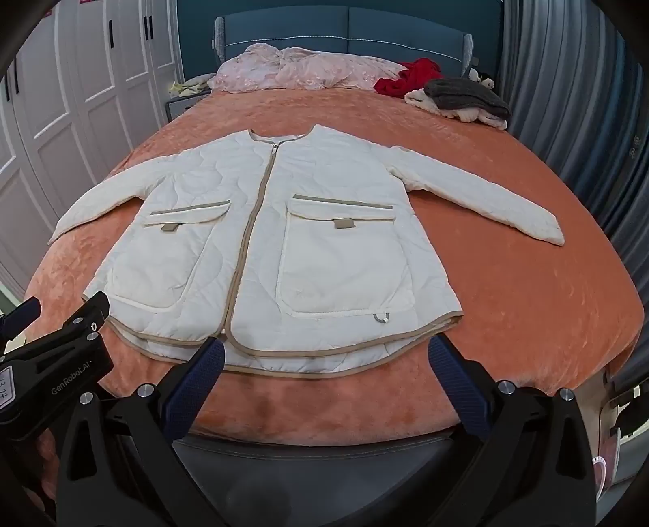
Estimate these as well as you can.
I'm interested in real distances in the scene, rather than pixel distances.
[request] How much distance lies between the spot at (311, 101) and the spot at (475, 292), point to point?
[reply] approx. 973 millimetres
[request] Is the spot at (481, 340) further back in the scene than the spot at (475, 292)? (Y/N)
[reply] N
[request] I wonder if the spot at (132, 196) is further away from the camera than the spot at (311, 101). (Y/N)
[reply] N
[request] The spot at (489, 241) or the spot at (176, 305), which one's closer?
[reply] the spot at (176, 305)
[request] The spot at (249, 59) is how far from the camera?
[reply] approx. 1080 millimetres
[request] How long would a straight line from the spot at (176, 305) to the spot at (481, 340) be?
[reply] approx. 364 millimetres
[request] If I drew a straight line from the spot at (132, 196) to the spot at (249, 59), how long would it be?
[reply] approx. 1288 millimetres
